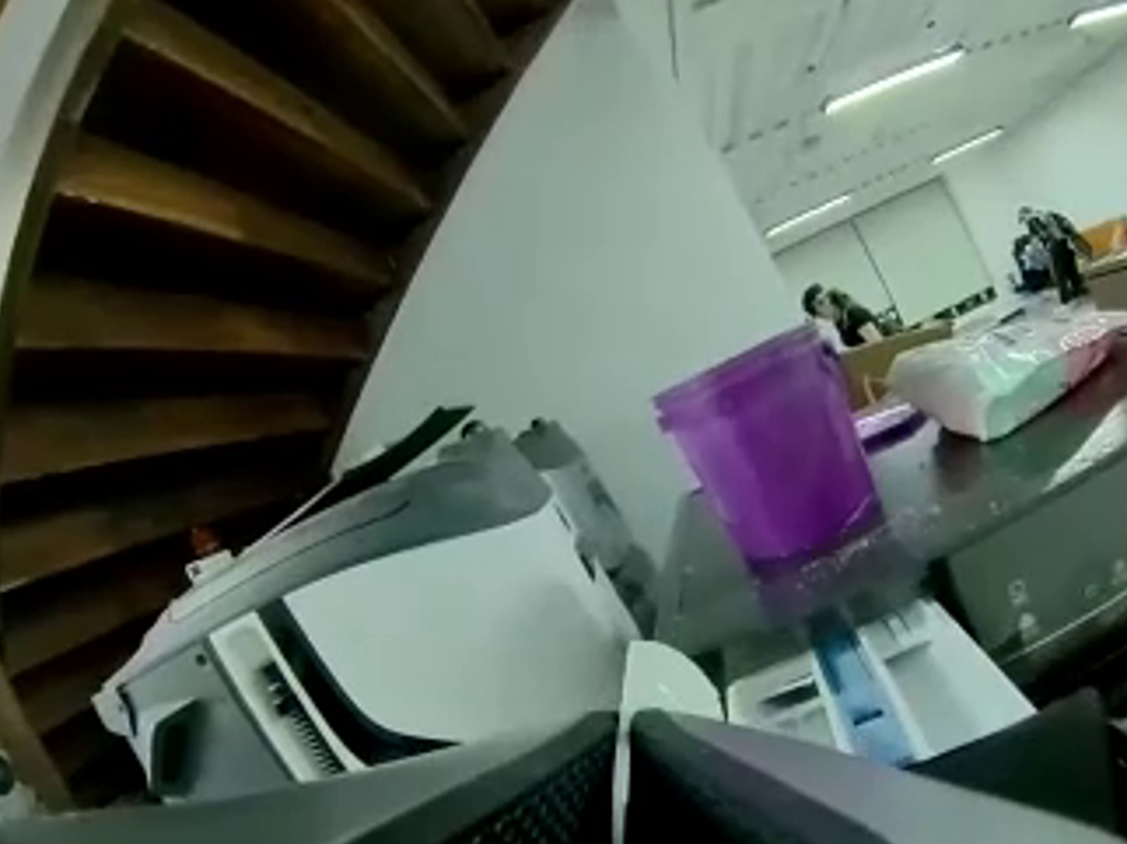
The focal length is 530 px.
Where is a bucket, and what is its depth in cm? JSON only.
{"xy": [764, 432], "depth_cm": 39.8}
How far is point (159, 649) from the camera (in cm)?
46.8
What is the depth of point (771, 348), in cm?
38.1
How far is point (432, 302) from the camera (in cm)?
170.2
